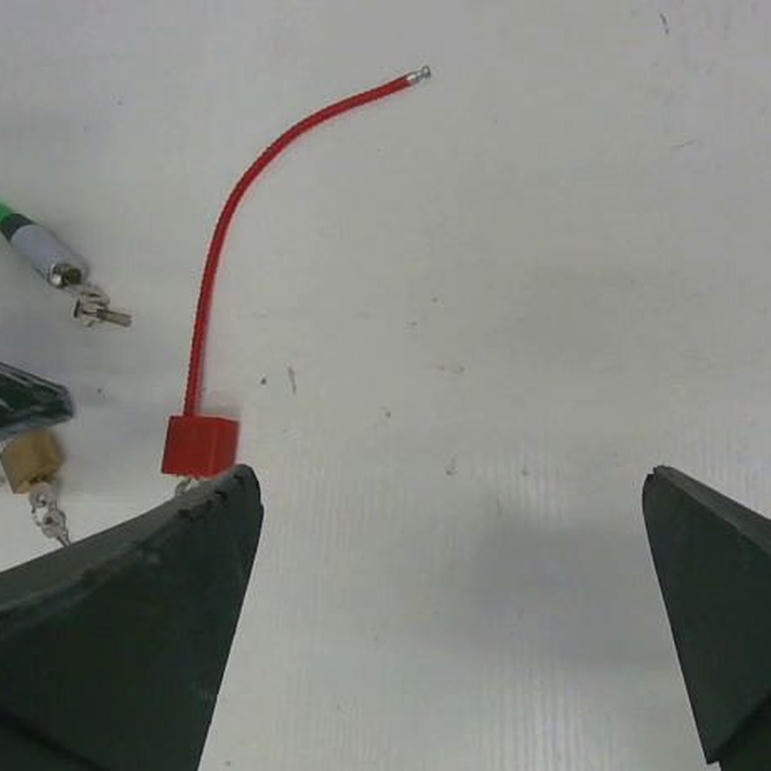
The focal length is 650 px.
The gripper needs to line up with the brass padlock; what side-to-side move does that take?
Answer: 23.3cm left.
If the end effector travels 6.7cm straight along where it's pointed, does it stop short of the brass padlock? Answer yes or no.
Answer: yes
